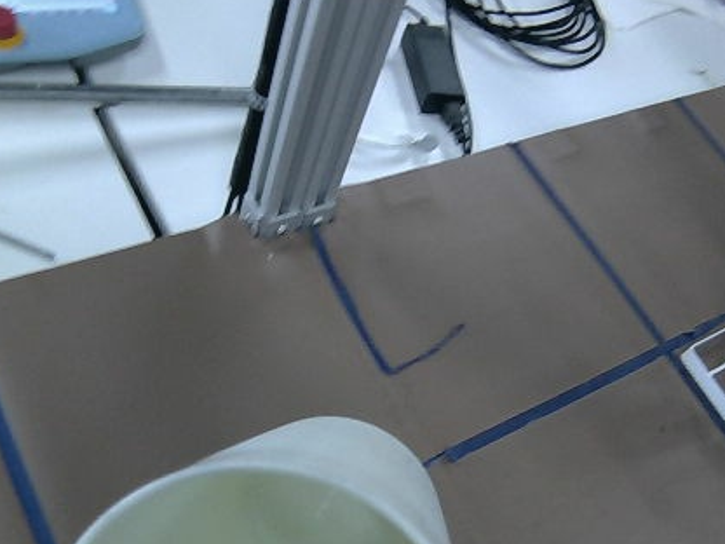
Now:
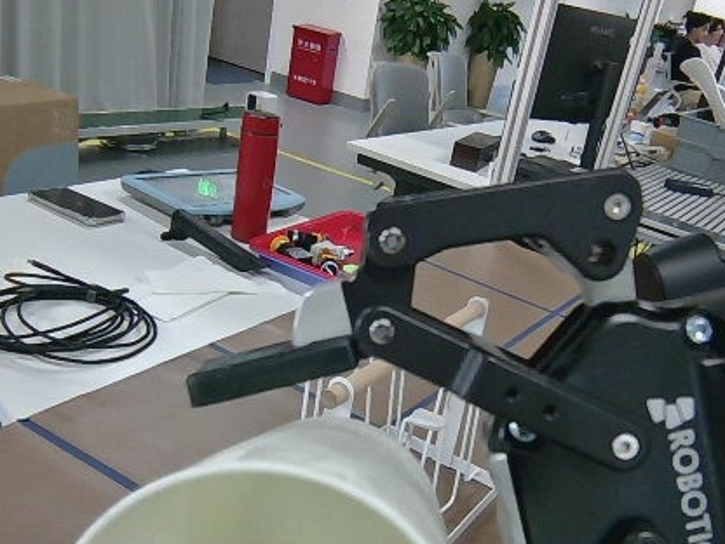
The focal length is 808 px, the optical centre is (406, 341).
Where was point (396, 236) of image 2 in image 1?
moved
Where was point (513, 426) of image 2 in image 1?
moved
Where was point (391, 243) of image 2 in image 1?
moved
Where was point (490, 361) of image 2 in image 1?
moved
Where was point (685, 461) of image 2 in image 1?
out of view
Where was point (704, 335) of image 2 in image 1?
out of view
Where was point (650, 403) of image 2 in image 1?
out of view
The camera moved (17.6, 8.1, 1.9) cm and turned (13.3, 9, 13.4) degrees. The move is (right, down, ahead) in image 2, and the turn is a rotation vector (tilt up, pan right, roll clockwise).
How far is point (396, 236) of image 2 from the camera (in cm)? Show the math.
In image 1: it moved, so can't triangulate
Depth ~ 17.0 cm
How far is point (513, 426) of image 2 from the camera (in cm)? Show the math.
In image 1: it moved, so can't triangulate
Depth ~ 17.7 cm
